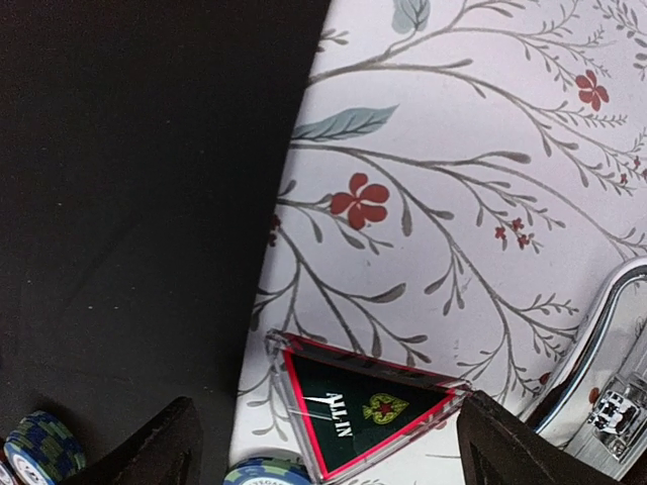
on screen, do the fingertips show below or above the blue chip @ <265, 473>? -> Above.
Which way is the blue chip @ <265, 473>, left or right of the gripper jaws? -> Left.
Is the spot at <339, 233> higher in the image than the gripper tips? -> Yes.
